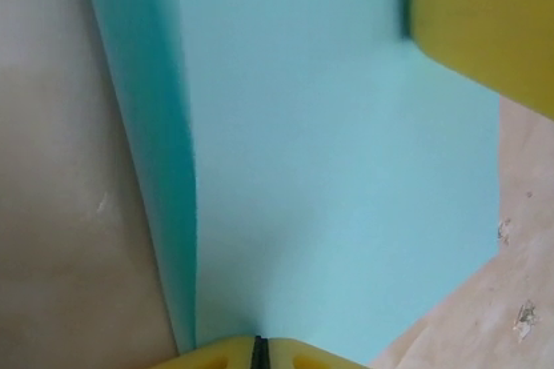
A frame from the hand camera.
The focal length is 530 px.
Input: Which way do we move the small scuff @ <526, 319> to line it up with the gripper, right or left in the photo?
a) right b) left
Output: b
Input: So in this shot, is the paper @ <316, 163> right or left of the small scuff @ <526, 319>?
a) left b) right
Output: a
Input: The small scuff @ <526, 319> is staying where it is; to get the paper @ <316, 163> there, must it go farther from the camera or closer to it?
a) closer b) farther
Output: b
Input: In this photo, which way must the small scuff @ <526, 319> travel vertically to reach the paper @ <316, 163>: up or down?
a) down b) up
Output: b
